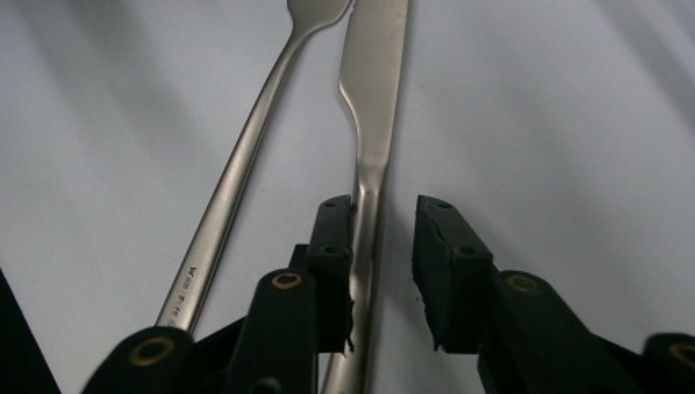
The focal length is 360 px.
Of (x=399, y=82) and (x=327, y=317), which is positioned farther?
(x=399, y=82)

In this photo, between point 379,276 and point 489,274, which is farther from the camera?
point 379,276

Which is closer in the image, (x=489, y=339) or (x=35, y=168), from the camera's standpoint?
(x=489, y=339)

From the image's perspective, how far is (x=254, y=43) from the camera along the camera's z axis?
13.4cm

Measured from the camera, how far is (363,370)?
0.121 meters

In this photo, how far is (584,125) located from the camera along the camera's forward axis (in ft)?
0.395

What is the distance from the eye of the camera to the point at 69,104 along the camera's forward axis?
139 millimetres

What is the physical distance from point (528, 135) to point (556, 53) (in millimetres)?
30

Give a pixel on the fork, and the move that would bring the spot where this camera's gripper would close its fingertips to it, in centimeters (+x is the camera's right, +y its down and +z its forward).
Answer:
(246, 155), offset (-4.5, -2.2, 1.8)

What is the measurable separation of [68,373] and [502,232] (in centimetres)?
16.6

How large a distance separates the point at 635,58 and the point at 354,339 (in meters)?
0.135

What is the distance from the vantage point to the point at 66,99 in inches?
5.48

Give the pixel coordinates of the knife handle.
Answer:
[369, 222]

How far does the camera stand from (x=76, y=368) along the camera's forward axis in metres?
0.131

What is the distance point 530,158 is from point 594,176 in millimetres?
22

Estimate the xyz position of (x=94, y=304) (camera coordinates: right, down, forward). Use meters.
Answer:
(-0.095, 0.040, 0.132)

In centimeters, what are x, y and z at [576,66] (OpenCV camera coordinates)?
(7.9, -4.5, 12.2)

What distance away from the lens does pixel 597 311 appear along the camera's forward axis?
116mm

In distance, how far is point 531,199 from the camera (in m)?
0.121
